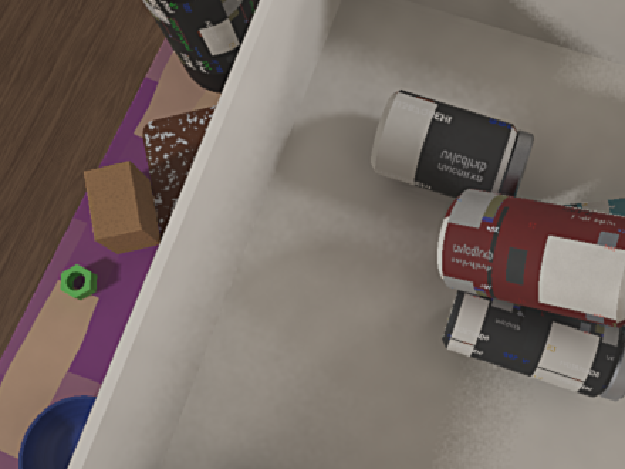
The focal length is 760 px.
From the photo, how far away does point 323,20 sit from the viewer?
0.693 meters

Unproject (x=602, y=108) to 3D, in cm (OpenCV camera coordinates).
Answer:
(26.6, -11.6, 67.6)

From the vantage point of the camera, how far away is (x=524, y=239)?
0.513 meters

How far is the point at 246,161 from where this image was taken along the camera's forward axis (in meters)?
0.608

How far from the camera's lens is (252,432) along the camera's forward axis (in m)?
0.642

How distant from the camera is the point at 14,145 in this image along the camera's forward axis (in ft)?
5.232

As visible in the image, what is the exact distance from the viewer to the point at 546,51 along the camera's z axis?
2.282ft

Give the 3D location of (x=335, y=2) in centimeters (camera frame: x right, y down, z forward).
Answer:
(2.3, -21.6, 71.5)

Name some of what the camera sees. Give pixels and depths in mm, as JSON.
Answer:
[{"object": "jar", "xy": [448, 148], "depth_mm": 608}, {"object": "box", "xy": [121, 208], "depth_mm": 651}]

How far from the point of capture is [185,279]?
558 millimetres

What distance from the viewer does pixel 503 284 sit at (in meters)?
0.527
